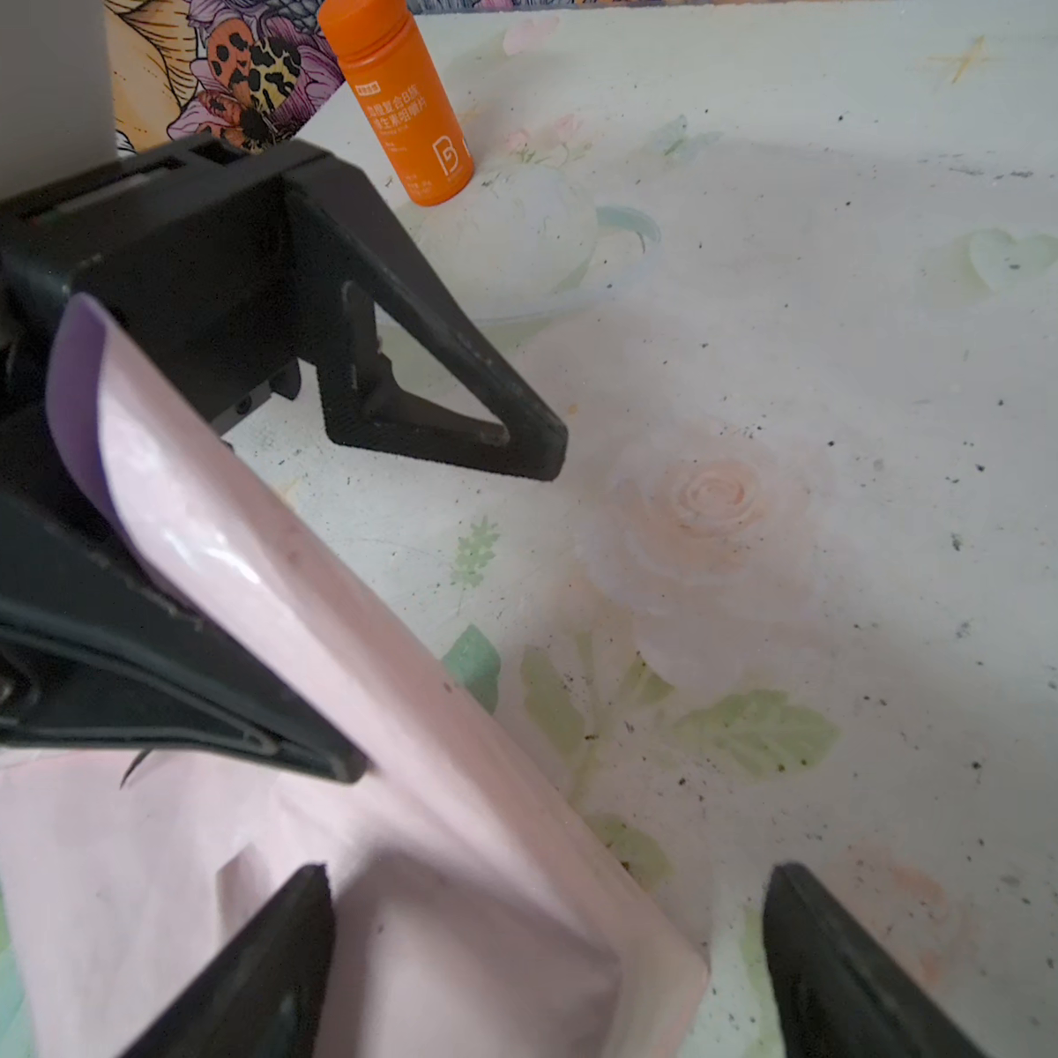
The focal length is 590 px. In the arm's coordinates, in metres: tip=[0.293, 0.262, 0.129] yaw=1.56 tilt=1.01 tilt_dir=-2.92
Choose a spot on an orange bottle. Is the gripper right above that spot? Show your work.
Orange bottle: pixel (375, 38)
Spot straight below the gripper: (671, 900)
Offset right in the picture ≈ -0.111 m
Offset up in the picture ≈ 0.411 m
Picture right, in the arm's axes = (cos(yaw), sin(yaw)) = (cos(1.56), sin(1.56)) = (0.011, 1.000)
Picture up, in the arm's axes = (-sin(yaw), cos(yaw)) = (-1.000, 0.011)
Move = offset right × picture right + offset up × picture up = -0.111 × (0.011, 1.000) + 0.411 × (-1.000, 0.011) = (-0.412, -0.106) m
Goal = tip + move = (0.293, 0.262) + (-0.412, -0.106) = (-0.119, 0.156) m
Distance to move = √((-0.412)² + (-0.106)²) = 0.425 m
Lined up (within 0.02 m)? 0.425 ≥ 0.02, so no
